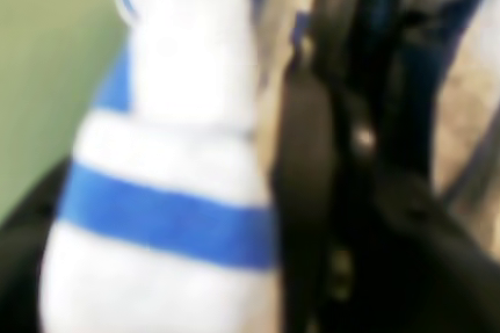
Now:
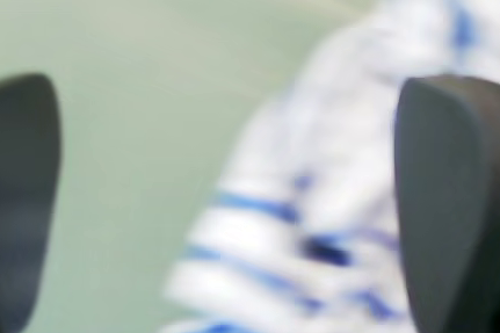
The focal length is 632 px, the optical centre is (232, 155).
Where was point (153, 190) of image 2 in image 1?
out of view
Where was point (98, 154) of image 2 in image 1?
out of view
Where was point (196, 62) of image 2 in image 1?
out of view
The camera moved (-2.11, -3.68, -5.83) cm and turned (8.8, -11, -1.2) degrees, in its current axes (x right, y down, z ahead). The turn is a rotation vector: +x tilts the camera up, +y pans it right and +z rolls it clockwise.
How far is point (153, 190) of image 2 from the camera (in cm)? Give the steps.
In image 1: out of view, so can't triangulate
Estimated depth ≈ 25.5 cm
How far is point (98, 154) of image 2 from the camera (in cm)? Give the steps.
In image 1: out of view, so can't triangulate
Estimated depth ≈ 26.3 cm
